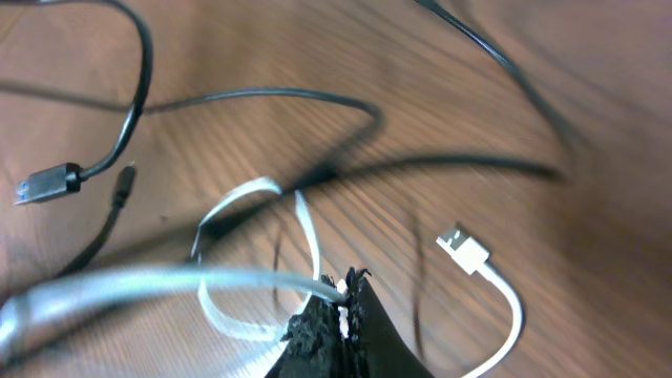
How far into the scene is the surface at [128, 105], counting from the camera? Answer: 38.5 cm
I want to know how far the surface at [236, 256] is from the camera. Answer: 25.6 cm
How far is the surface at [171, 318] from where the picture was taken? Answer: 26.6 cm
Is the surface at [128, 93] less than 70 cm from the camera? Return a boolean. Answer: True
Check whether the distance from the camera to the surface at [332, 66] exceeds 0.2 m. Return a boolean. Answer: True
